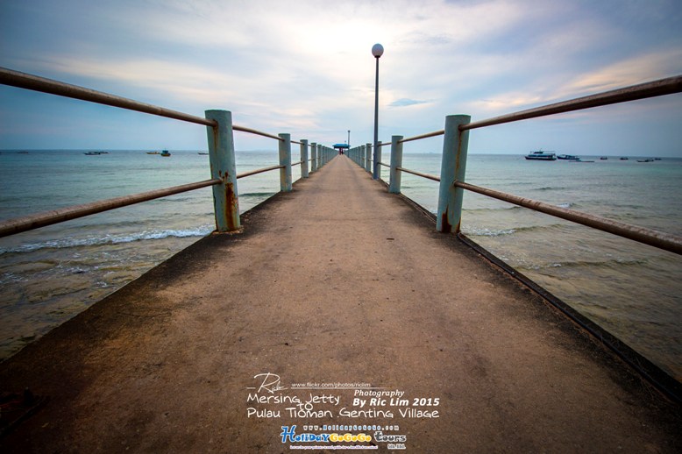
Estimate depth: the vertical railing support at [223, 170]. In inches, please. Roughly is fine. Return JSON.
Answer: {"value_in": 124}
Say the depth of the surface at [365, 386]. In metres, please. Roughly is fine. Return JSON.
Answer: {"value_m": 1.58}
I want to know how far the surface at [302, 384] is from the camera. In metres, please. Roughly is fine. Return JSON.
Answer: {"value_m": 1.59}
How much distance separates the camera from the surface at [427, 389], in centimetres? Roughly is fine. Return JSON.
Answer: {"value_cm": 157}
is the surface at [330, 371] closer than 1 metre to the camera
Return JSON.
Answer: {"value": false}
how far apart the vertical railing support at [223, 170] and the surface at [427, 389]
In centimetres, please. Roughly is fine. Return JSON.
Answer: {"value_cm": 249}
